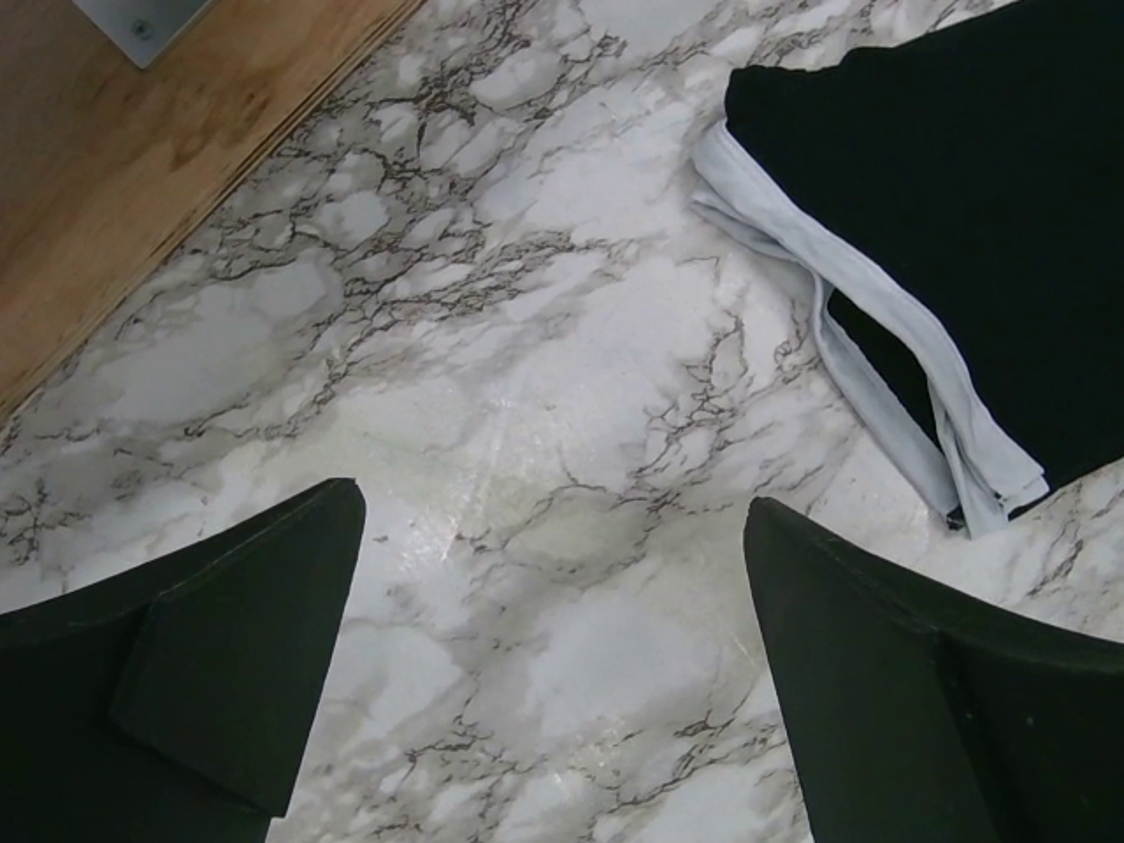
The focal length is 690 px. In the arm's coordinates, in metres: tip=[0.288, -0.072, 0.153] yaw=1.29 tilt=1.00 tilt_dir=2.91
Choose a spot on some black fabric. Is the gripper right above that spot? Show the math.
Black fabric: pixel (958, 153)
Going straight down, the gripper lands at: (579, 515)
Error right in the picture ≈ 0.158 m
Error up in the picture ≈ 0.146 m
Picture right, in the arm's axes = (cos(yaw), sin(yaw)) = (cos(1.29), sin(1.29)) = (0.277, 0.961)
Picture up, in the arm's axes = (-sin(yaw), cos(yaw)) = (-0.961, 0.277)
Move = error right × picture right + error up × picture up = 0.158 × (0.277, 0.961) + 0.146 × (-0.961, 0.277) = (-0.097, 0.192) m
New position = tip + move = (0.288, -0.072) + (-0.097, 0.192) = (0.191, 0.120) m
Length of the move = √((-0.097)² + 0.192²) = 0.215 m
Lined up (within 0.02 m)? 0.215 ≥ 0.02, so no
